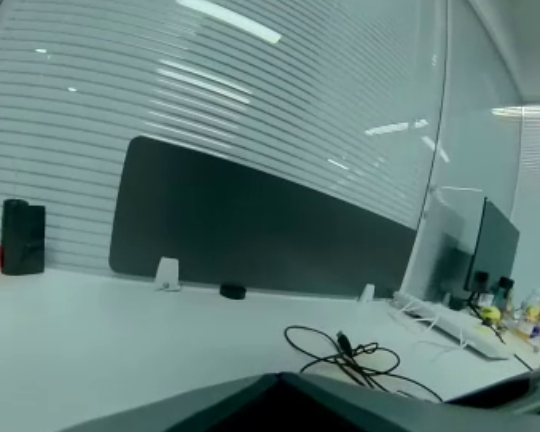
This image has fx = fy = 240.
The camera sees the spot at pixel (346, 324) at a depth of 442 millimeters.
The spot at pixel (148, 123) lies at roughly 397 millimeters from the camera.
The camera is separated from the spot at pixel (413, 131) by 701 millimeters.
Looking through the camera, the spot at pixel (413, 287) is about 792 millimeters away.
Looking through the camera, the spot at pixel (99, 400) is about 134 millimeters away.
